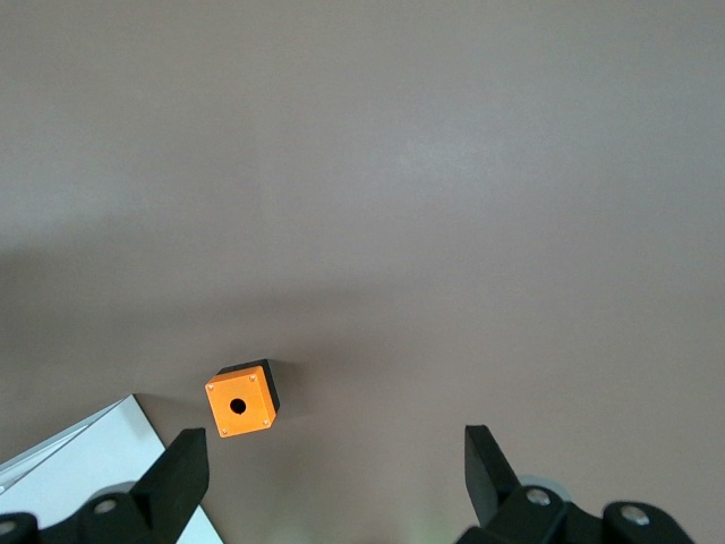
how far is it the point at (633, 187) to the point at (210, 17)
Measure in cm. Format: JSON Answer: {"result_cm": 61.1}
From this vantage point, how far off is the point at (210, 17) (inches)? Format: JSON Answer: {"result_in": 22.6}
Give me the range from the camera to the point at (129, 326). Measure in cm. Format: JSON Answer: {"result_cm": 63.4}
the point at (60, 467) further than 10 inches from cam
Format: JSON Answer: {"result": true}
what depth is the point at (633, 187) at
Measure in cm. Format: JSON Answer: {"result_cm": 58.9}
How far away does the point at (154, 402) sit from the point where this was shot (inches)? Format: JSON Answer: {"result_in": 25.5}
